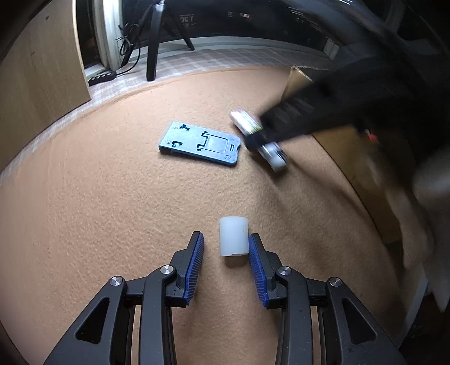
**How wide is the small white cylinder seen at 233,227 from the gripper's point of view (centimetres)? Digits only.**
2.0

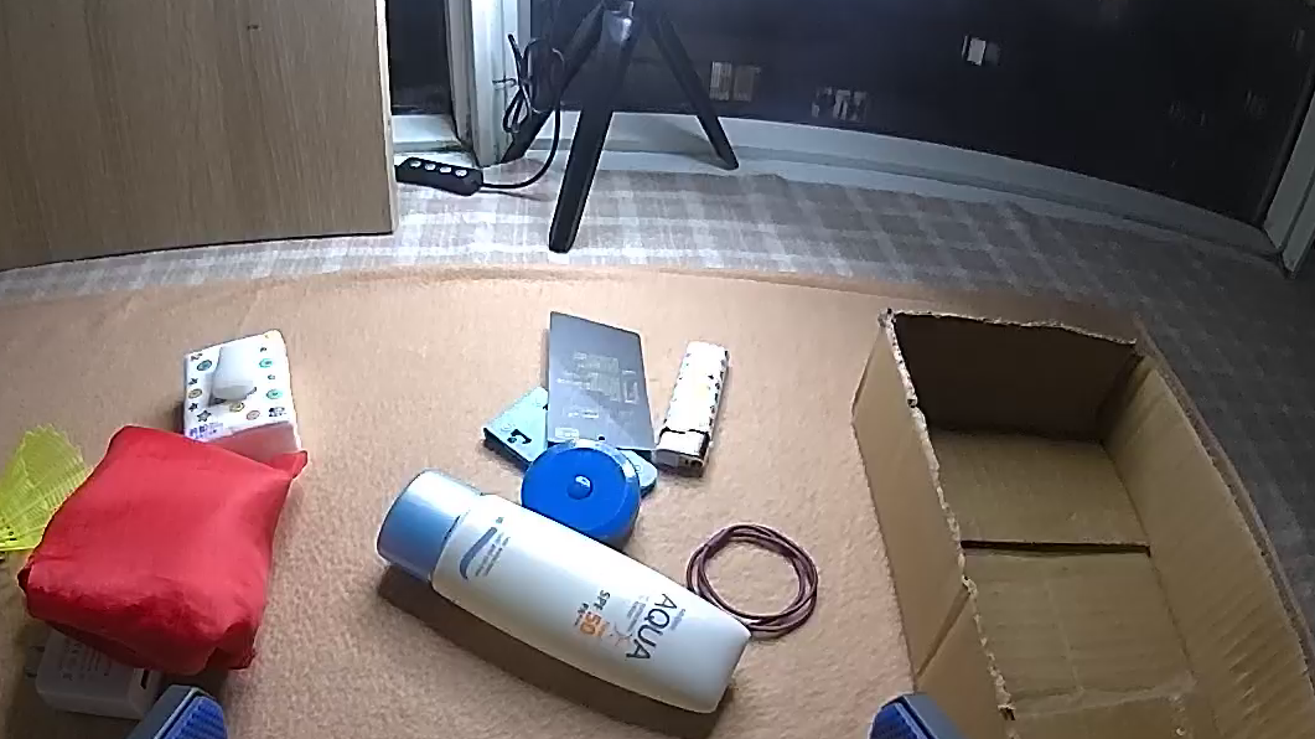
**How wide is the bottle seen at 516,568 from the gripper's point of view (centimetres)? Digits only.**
4.5

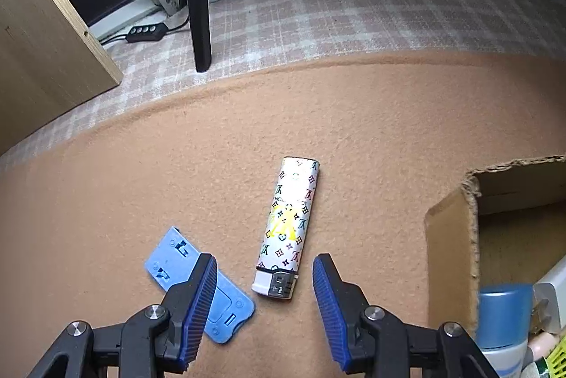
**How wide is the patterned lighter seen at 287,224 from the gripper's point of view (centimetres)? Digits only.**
2.3

